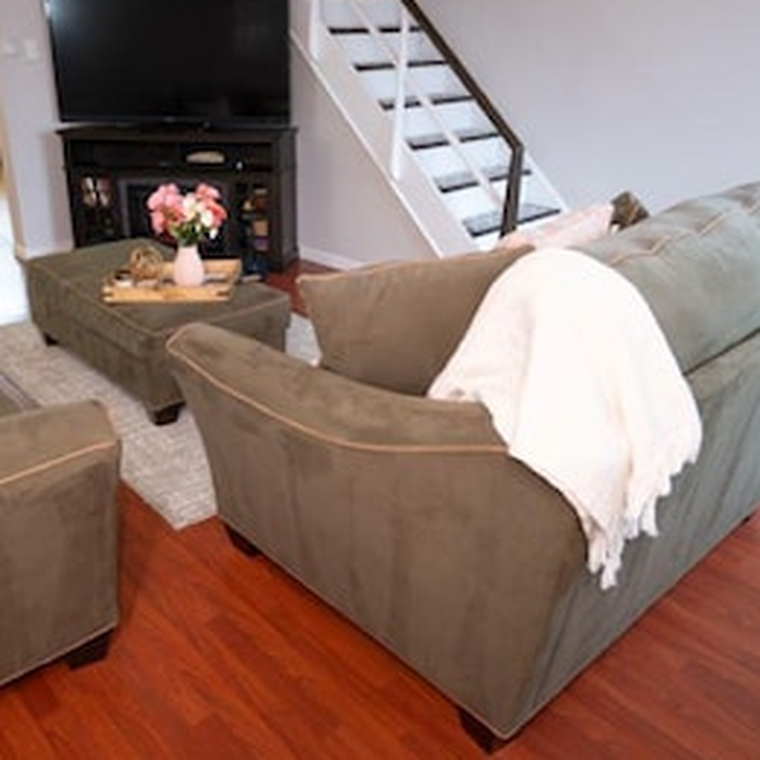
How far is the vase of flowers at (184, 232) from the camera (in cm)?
265.8
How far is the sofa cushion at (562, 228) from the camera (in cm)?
169.7
